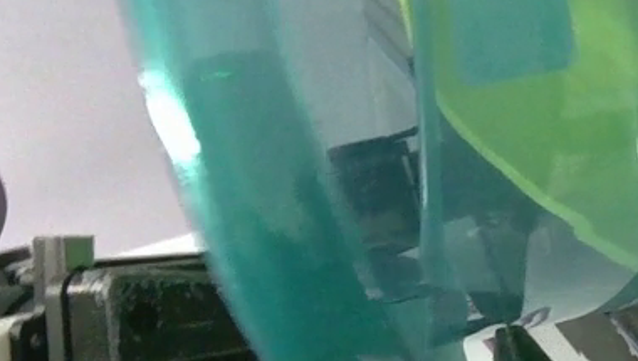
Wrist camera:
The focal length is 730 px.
Query: Is pixel (583, 336) located more distant from the camera compared to pixel (2, 91)?
Result: No
Query: What's the camera's distance to pixel (17, 230)? A rough figure will do.
Result: Approx. 76 cm
Query: Between pixel (195, 331) and pixel (2, 91), what's the distance? A rough figure will do.
Result: Approx. 57 cm
